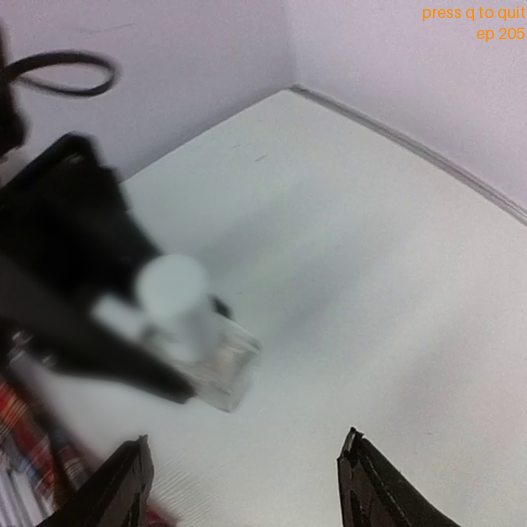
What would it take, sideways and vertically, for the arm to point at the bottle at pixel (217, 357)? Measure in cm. Left by 1.1 centimeters, then up by 1.0 centimeters.
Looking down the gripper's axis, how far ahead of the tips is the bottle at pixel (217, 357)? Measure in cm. 2.9 centimeters.
